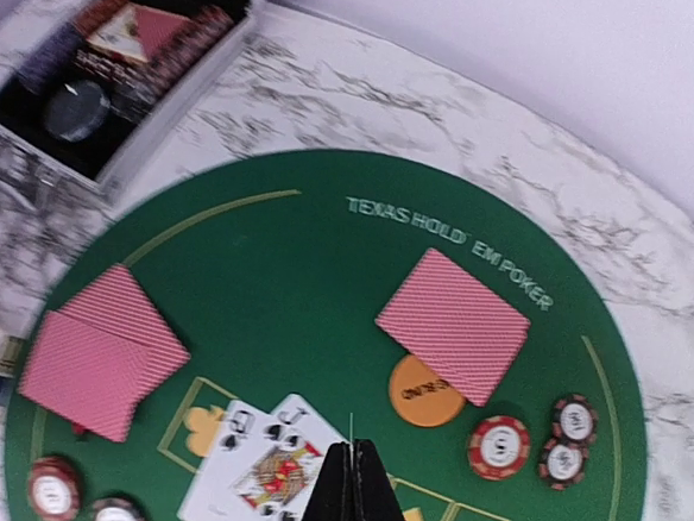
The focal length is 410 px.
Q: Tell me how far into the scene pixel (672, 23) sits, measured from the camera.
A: 19.8cm
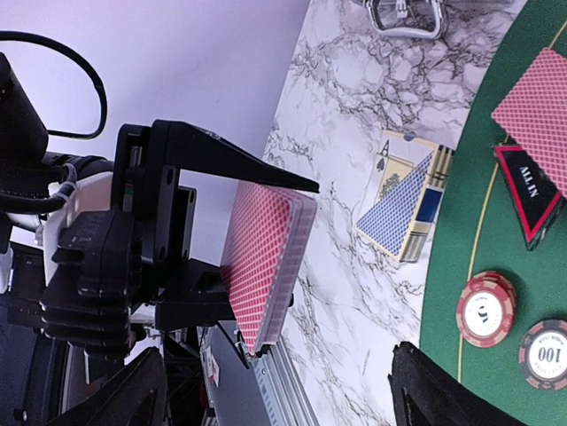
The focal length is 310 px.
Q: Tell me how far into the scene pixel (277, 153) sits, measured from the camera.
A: 49.8cm
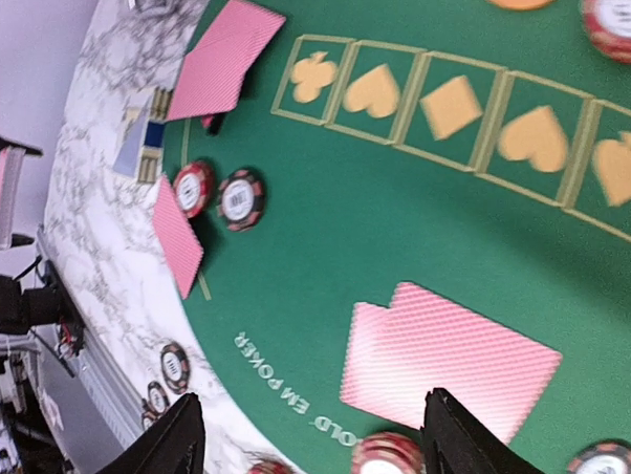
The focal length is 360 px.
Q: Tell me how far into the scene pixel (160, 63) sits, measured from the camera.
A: 31.5cm
